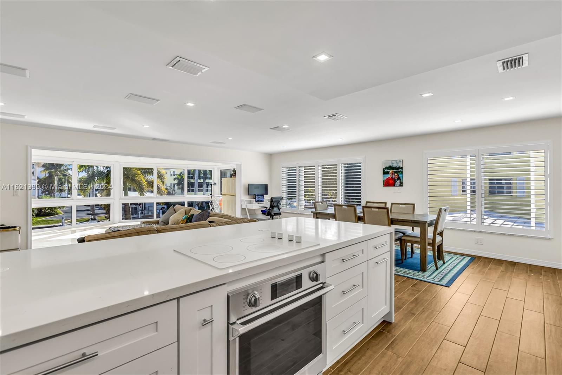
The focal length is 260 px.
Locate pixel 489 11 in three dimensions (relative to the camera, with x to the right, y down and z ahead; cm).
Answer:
(131, -110, 161)

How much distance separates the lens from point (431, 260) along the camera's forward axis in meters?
4.54

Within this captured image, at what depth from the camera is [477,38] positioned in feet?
6.22

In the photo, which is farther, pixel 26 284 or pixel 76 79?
pixel 76 79

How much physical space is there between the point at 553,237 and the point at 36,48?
710cm

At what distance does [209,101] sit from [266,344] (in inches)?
121

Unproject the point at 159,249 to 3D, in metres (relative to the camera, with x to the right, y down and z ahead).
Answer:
(-0.71, 0.36, 1.49)

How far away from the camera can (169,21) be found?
1.73 m

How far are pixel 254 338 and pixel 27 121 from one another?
5.73m

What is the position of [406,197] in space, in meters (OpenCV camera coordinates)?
(2.88, 0.24, 5.89)

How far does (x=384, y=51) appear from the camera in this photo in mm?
2105

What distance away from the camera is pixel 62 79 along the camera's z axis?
2.72 meters

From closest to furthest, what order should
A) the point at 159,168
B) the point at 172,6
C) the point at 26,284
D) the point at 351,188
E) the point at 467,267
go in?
the point at 26,284 → the point at 172,6 → the point at 467,267 → the point at 351,188 → the point at 159,168

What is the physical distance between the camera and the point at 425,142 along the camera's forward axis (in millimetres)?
5602

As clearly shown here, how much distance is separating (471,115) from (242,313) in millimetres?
4702

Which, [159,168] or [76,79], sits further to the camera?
[159,168]

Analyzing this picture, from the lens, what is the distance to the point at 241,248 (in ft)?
4.96

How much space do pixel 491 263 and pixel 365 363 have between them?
3.95 m

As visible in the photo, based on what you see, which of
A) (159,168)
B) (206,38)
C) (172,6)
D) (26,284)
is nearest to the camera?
(26,284)

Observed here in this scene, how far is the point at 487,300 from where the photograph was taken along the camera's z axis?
2928 millimetres

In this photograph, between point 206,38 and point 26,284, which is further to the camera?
point 206,38

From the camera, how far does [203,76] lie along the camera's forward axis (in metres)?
2.67

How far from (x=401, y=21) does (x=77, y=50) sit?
8.38 feet
